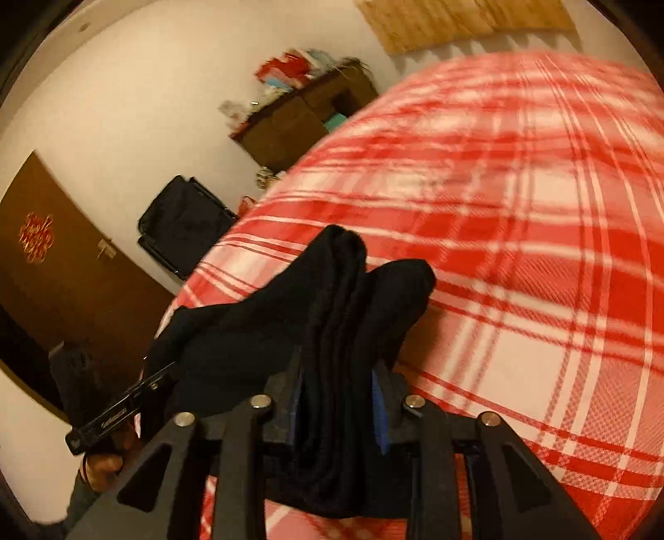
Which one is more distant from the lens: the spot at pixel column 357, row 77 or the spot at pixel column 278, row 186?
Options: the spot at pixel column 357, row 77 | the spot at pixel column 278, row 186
the spot at pixel column 357, row 77
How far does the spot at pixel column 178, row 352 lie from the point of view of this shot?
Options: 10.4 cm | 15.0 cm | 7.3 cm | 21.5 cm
21.5 cm
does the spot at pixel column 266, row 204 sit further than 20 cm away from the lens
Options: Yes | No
Yes
